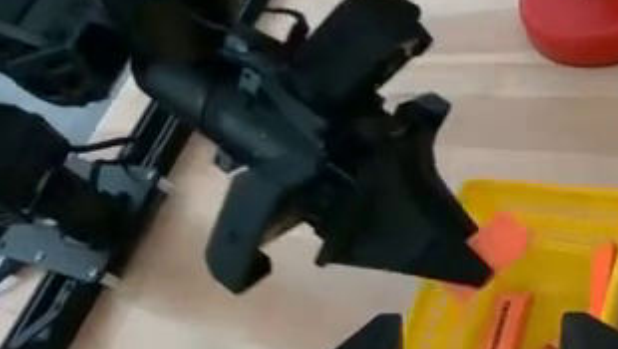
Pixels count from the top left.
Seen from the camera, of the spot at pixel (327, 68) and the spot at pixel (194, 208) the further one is the spot at pixel (194, 208).
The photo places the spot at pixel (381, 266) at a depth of 305 mm.
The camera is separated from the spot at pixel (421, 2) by 619 mm.
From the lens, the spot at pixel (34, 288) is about 724 mm away.
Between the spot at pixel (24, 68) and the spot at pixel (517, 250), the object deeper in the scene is the spot at pixel (24, 68).
